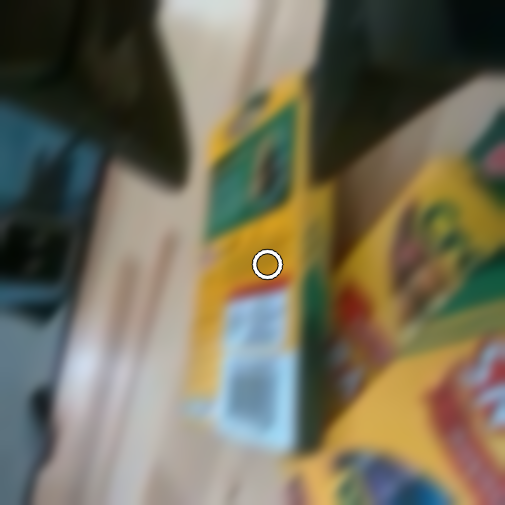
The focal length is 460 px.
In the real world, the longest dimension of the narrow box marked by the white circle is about 115 millimetres.
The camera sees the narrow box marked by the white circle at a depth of 142 millimetres.
